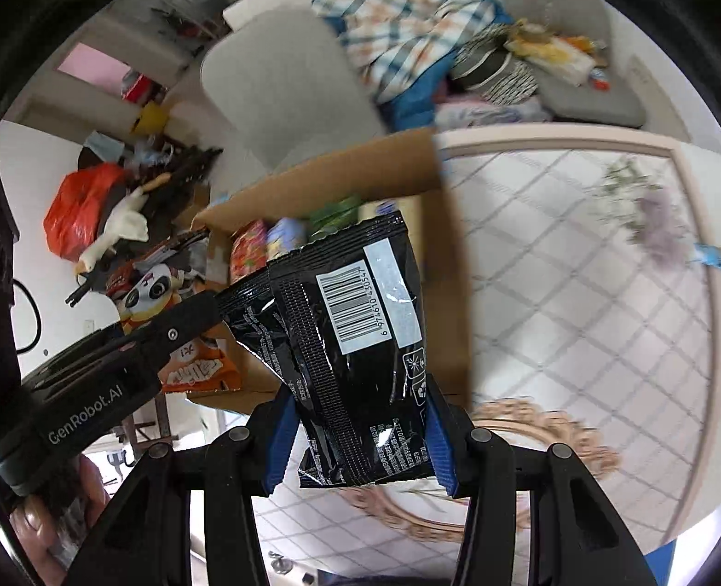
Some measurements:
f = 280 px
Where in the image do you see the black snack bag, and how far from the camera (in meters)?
(x=352, y=362), 0.10 m
